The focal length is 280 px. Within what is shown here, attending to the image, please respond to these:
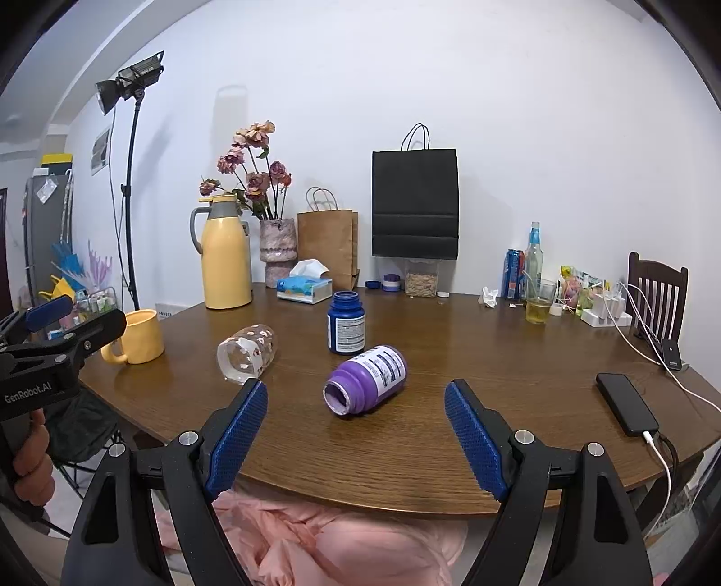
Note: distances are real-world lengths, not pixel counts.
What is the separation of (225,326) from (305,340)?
210 mm

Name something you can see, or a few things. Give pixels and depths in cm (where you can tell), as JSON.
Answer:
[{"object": "phone", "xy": [626, 404]}, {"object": "purple bottle", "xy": [367, 379], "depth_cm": 29.5}, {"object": "cup", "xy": [245, 354], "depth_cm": 34.7}]

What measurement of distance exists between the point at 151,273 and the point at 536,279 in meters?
1.756

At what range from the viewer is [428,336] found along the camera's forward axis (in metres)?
0.534

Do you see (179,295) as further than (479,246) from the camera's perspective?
Yes

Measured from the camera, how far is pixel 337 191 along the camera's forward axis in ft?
2.916

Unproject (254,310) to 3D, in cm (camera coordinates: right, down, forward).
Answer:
(-26.4, 1.3, 69.2)

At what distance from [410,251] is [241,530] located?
747 millimetres

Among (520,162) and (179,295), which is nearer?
(520,162)

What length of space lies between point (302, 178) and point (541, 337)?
886mm

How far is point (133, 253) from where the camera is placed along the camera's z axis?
1215 millimetres

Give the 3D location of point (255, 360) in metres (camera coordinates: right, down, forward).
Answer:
(-0.137, 0.076, 0.356)

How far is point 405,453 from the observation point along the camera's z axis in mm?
246

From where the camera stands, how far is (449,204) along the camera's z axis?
69.6 cm

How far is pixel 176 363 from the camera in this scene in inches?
15.85

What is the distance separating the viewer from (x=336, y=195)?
0.895 m

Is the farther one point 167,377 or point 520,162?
point 520,162

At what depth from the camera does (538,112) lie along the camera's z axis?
623 mm
